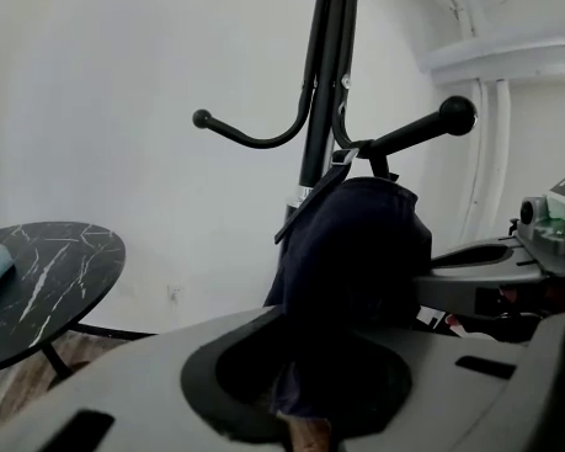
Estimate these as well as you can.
Query: what is distance between the stand near (328, 88) and the spot at (145, 177)
Result: Roughly 31 inches.
Query: Distance from camera: which is greater, the spot at (181, 186) or the stand near (328, 88)?
Result: The spot at (181, 186) is farther.
Query: I want to know how far the spot at (230, 83) is from the camera.
Result: 25 inches.
Query: Say how far the spot at (405, 179) is from the spot at (447, 208).
Result: Close to 20 inches.
Query: does the camera sit more than 12 inches from the spot at (170, 193)
Reply YES or NO.
Result: YES
Query: Between the spot at (454, 239) and the spot at (145, 177), which is at greater depth?
Result: I think the spot at (454, 239).
Query: Depth estimate for the spot at (405, 179), please.
Result: I'd estimate 43 inches.
Query: What's the 3D distance the spot at (230, 83) to the spot at (454, 239)?
Result: Just about 63 inches.
